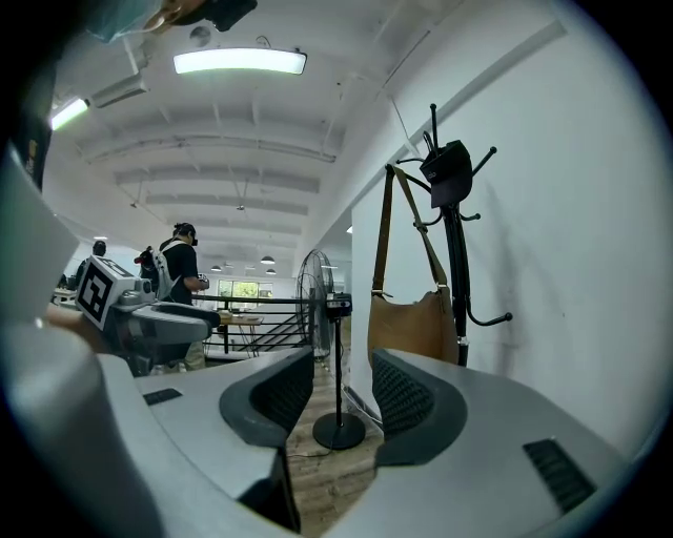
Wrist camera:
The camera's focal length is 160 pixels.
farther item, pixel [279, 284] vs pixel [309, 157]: Pixel [279, 284]
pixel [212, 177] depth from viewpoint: 2.61m
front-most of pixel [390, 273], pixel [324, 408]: Pixel [390, 273]
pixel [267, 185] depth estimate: 3.08m
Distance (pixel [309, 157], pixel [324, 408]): 3.71m
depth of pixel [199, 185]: 2.84m
